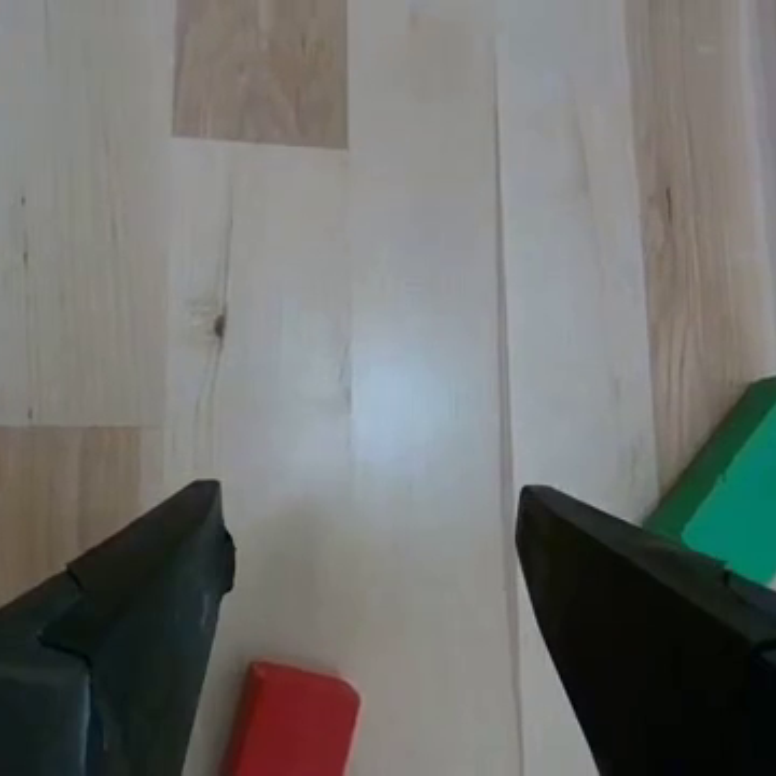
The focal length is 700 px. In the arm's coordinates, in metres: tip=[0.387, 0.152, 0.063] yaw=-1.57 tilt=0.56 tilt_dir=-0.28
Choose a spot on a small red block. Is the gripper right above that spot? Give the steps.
Small red block: at (298, 703)
Going straight down, the gripper lands at: (314, 512)
Gap right in the picture ≈ -0.005 m
Gap up in the picture ≈ -0.041 m
Picture right, in the arm's axes = (cos(yaw), sin(yaw)) = (cos(-1.57), sin(-1.57)) = (0.001, -1.000)
Picture up, in the arm's axes = (-sin(yaw), cos(yaw)) = (1.000, 0.001)
Move = gap right × picture right + gap up × picture up = -0.005 × (0.001, -1.000) + (-0.041) × (1.000, 0.001) = (-0.041, 0.005) m
Target = tip + move = (0.387, 0.152) + (-0.041, 0.005) = (0.346, 0.157) m
Distance to move = √((-0.041)² + 0.005²) = 0.041 m
Lined up (within 0.02 m)? 0.041 ≥ 0.02, so no
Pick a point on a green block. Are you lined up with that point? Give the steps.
Green block: at (755, 488)
Going straight down, the gripper lands at: (314, 512)
Gap right in the picture ≈ 0.115 m
Gap up in the picture ≈ 0.006 m
Picture right, in the arm's axes = (cos(yaw), sin(yaw)) = (cos(-1.57), sin(-1.57)) = (0.001, -1.000)
Picture up, in the arm's axes = (-sin(yaw), cos(yaw)) = (1.000, 0.001)
Move = gap right × picture right + gap up × picture up = 0.115 × (0.001, -1.000) + 0.006 × (1.000, 0.001) = (0.006, -0.115) m
Target = tip + move = (0.387, 0.152) + (0.006, -0.115) = (0.393, 0.037) m
Distance to move = √(0.006² + (-0.115)²) = 0.115 m
Lined up (within 0.02 m)? 0.115 ≥ 0.02, so no
